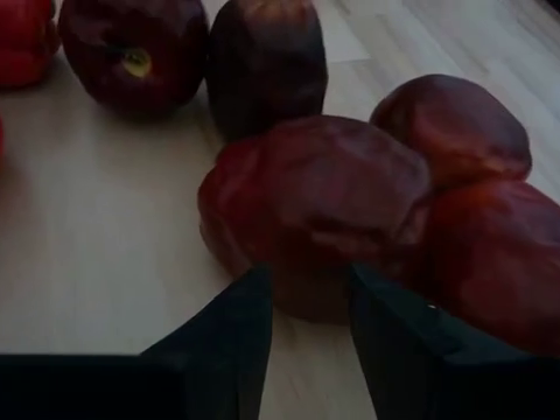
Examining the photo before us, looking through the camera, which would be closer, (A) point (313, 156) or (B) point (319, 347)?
(A) point (313, 156)

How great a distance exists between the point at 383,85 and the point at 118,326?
22.0cm

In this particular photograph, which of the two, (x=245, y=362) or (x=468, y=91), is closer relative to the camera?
(x=245, y=362)

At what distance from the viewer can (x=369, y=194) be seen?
12.4cm

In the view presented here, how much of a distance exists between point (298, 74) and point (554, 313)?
0.423 ft

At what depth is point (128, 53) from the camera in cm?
16.7

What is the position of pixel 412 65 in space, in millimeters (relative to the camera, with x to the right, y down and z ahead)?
(98, -106, 281)

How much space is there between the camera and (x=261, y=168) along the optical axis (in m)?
0.131

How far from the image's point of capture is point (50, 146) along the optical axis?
0.184 m

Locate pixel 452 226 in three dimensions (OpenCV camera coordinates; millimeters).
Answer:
(64, 6, 142)

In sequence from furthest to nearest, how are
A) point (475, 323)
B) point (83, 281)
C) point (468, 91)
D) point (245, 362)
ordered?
point (468, 91)
point (83, 281)
point (475, 323)
point (245, 362)

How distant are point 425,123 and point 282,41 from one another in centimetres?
7.0

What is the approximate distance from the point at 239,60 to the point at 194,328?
12.7 centimetres

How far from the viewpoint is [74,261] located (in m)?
0.157

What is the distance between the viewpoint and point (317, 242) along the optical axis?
121mm

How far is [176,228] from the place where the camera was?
17.4cm

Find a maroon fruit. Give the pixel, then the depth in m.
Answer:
(314,210), 0.121 m

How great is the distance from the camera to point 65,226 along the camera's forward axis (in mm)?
164
